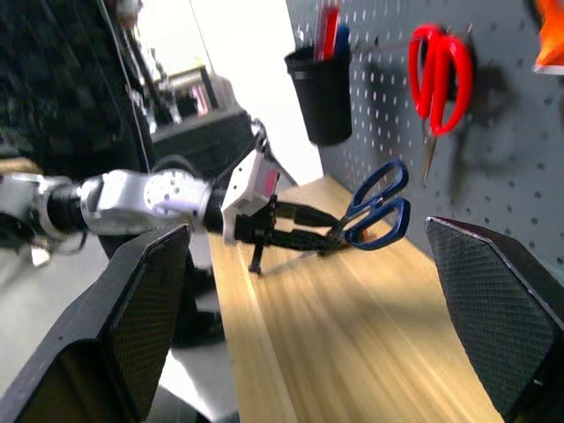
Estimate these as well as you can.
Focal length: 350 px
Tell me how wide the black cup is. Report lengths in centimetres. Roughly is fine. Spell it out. Six centimetres.
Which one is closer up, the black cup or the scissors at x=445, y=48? The scissors.
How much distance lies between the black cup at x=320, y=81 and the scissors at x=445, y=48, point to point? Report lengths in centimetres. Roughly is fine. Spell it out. Sixteen centimetres.
